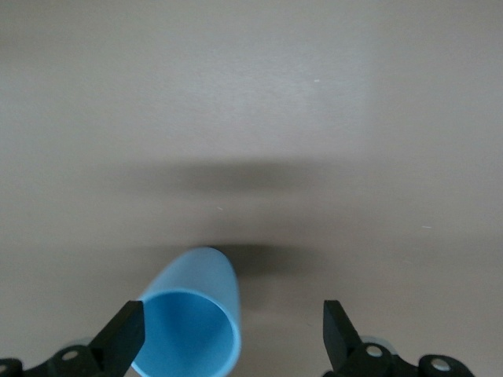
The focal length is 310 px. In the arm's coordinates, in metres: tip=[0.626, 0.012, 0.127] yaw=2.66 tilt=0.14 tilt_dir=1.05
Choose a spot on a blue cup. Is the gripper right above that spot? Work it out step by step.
Blue cup: pixel (191, 301)
Going straight down, the gripper lands at: (244, 224)
Offset right in the image ≈ -0.052 m
Offset up in the image ≈ -0.073 m
Image right, in the arm's axes = (cos(yaw), sin(yaw)) = (cos(2.66), sin(2.66)) = (-0.886, 0.463)
Image up, in the arm's axes = (-sin(yaw), cos(yaw)) = (-0.463, -0.886)
Move = offset right × image right + offset up × image up = -0.052 × (-0.886, 0.463) + (-0.073) × (-0.463, -0.886) = (0.080, 0.041) m
Goal = tip + move = (0.626, 0.012) + (0.080, 0.041) = (0.706, 0.053) m
Distance to move = √(0.080² + 0.041²) = 0.090 m
Lined up (within 0.02 m)? 0.090 ≥ 0.02, so no
